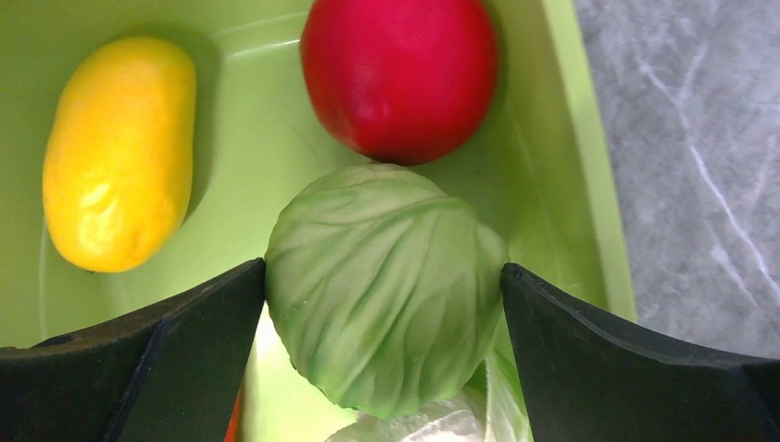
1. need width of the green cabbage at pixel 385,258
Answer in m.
0.087
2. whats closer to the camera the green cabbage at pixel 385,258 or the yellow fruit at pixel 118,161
green cabbage
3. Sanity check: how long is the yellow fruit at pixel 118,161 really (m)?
0.111
